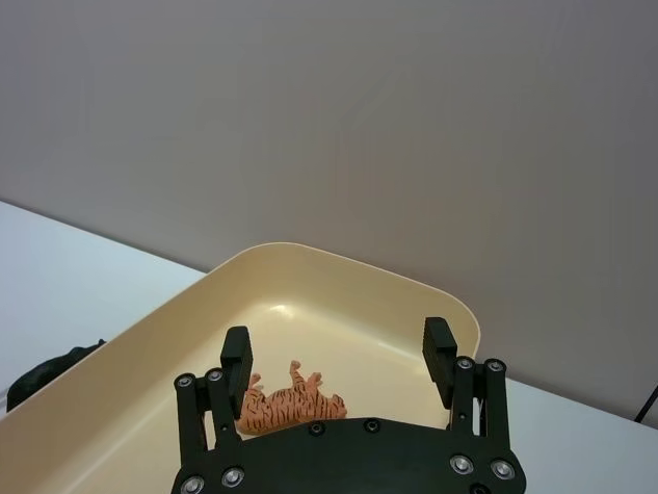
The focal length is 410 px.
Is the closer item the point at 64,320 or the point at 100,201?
the point at 64,320

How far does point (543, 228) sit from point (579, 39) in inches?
5.46

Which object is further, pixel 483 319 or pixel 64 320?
pixel 64 320

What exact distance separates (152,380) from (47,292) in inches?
9.21

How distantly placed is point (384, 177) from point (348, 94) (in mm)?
78

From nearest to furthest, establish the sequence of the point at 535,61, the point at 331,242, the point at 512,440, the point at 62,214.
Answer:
the point at 535,61, the point at 512,440, the point at 331,242, the point at 62,214

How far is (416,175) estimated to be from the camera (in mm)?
357

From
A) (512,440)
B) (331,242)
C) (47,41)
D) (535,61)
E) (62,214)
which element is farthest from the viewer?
(62,214)

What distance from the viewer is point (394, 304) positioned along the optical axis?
0.40m

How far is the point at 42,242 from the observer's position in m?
0.57

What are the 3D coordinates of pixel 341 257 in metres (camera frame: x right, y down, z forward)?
(0.013, 0.010, 0.411)

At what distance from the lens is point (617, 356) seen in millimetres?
353

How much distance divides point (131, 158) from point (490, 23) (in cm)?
42.0

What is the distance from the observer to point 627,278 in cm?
32.0

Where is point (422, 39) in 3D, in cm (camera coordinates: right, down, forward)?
(7.1, -15.7, 30.6)

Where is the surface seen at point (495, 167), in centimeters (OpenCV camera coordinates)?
(13.3, -6.3, 32.6)

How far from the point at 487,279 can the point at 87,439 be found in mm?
362

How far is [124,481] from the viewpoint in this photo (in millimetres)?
314

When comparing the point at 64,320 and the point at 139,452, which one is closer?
the point at 139,452

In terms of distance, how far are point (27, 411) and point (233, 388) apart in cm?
22.6

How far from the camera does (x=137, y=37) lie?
413 mm

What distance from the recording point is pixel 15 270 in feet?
1.72

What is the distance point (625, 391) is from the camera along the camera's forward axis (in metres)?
0.36
